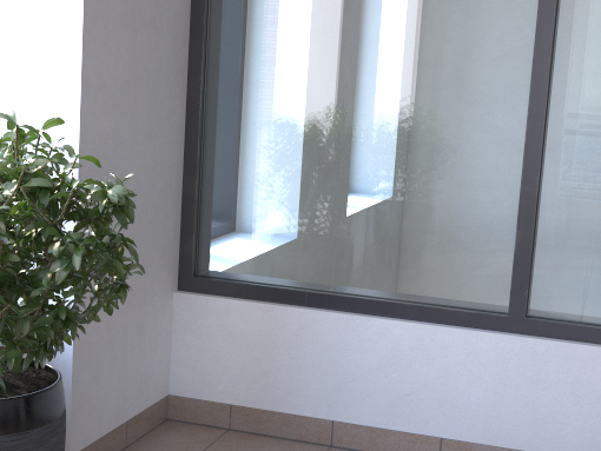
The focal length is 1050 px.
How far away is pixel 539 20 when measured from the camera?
3.47 meters

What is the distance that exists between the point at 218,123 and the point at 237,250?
0.48 m

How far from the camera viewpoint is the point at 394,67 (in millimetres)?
3655

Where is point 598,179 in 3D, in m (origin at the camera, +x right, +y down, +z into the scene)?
(1.00, -0.15, 3.49)

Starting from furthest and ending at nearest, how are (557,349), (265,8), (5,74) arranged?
(265,8)
(557,349)
(5,74)

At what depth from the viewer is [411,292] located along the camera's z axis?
3723 mm

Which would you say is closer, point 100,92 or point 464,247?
point 100,92

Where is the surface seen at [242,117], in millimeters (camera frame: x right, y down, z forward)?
(-214, -397, 3841)

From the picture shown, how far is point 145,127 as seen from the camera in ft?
11.7

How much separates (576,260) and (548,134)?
44cm

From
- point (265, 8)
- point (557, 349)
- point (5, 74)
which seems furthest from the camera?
point (265, 8)

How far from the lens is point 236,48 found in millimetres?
3818

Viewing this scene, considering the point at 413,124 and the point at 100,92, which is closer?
the point at 100,92

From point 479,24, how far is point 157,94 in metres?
1.13

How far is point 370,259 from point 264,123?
63 centimetres

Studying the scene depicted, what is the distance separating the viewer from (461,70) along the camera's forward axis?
3587mm

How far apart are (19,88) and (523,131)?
1653 mm

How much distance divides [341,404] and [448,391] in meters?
0.40

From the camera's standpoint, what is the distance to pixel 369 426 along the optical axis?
3.76m

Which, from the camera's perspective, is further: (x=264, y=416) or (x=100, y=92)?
(x=264, y=416)

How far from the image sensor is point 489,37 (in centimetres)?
355

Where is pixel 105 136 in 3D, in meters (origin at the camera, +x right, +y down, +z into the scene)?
(-0.61, -0.28, 3.30)

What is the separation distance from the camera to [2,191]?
8.37ft
